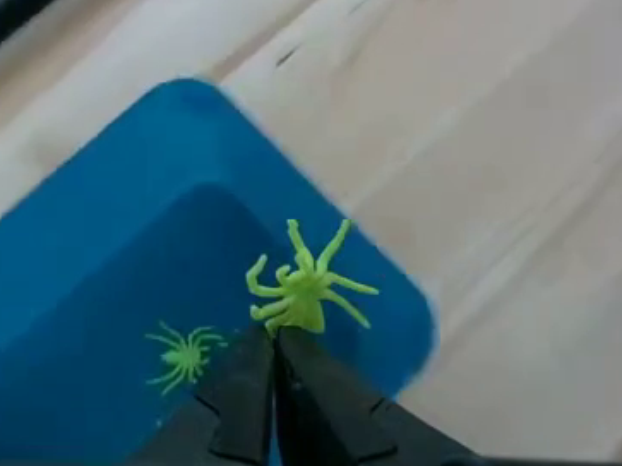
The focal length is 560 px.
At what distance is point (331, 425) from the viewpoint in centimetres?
6.9

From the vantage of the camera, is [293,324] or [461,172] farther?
[461,172]

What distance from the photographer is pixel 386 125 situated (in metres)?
0.260

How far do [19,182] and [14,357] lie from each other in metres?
0.082

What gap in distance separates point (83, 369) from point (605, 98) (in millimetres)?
257

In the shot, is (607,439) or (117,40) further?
(117,40)

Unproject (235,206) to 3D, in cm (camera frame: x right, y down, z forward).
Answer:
(-3.4, -1.2, 24.5)

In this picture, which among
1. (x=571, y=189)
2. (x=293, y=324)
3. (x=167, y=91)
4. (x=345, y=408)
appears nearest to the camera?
(x=345, y=408)

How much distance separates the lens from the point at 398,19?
0.275 m

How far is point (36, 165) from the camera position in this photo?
249 millimetres

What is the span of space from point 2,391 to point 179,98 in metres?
0.148

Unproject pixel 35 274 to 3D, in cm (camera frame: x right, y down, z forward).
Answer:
(-11.0, 1.7, 20.7)

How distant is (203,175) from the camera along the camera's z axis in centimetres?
24.1

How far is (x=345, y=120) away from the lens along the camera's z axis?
10.24 inches

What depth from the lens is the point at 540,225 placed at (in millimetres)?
250

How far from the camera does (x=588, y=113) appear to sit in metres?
0.265

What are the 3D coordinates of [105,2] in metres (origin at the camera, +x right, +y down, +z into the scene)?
(-0.104, -0.117, 0.273)

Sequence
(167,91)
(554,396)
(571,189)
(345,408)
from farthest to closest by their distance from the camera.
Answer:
(571,189)
(554,396)
(167,91)
(345,408)

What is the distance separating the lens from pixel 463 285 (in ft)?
0.795

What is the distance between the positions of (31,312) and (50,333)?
0.040 feet

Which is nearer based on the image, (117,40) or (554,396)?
(554,396)

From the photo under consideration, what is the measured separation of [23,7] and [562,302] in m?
0.284

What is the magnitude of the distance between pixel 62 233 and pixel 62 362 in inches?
2.46
